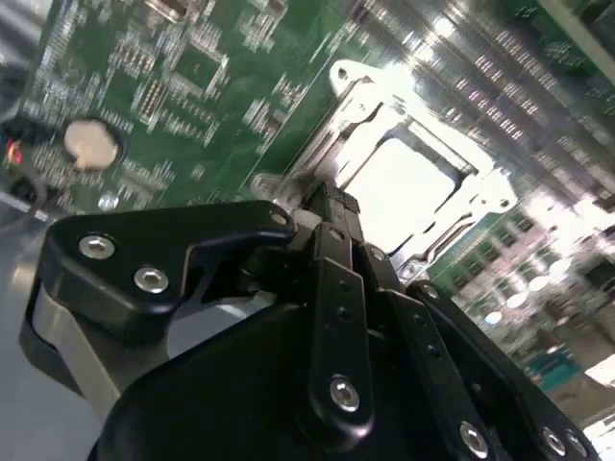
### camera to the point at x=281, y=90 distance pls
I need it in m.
Maybe 0.147 metres.

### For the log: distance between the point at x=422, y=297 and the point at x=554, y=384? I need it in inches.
6.7 inches

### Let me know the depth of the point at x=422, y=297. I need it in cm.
Looks like 11.8 centimetres.

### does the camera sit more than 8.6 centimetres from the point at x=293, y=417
No.

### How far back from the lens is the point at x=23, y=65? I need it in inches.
Depth: 6.1 inches.

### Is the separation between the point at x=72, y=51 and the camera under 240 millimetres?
Yes.

